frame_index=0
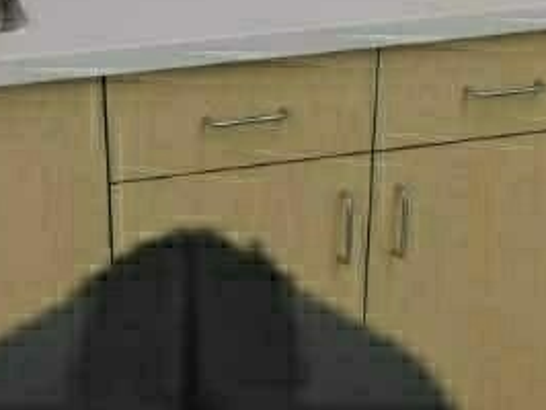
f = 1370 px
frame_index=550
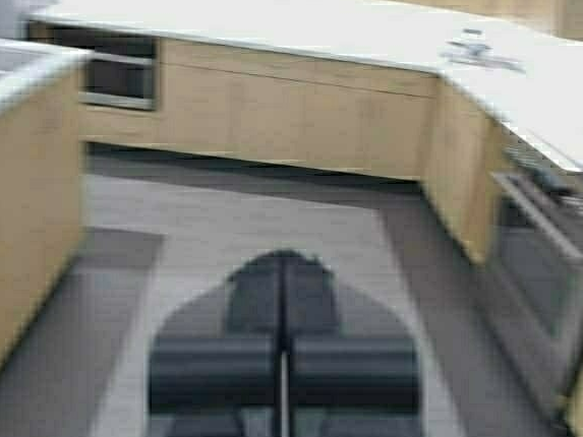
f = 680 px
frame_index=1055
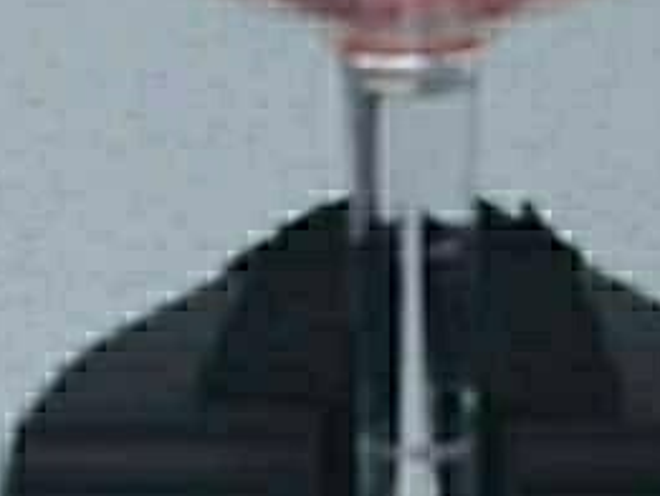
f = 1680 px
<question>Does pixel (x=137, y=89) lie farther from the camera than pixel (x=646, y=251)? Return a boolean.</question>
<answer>True</answer>
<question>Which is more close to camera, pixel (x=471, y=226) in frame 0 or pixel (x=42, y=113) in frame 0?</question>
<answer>Pixel (x=42, y=113) in frame 0</answer>
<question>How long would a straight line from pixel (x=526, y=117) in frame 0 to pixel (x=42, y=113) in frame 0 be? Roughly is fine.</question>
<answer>60 cm</answer>
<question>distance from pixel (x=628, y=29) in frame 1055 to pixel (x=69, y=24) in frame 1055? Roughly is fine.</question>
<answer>16 cm</answer>
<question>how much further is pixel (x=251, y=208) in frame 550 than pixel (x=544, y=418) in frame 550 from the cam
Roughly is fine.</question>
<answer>134 cm</answer>
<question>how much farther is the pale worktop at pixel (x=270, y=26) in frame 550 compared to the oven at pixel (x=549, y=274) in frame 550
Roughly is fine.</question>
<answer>186 cm</answer>
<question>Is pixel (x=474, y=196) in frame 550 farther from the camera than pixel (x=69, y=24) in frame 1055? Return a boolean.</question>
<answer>True</answer>
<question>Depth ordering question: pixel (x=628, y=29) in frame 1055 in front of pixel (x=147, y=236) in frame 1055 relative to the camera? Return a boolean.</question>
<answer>False</answer>
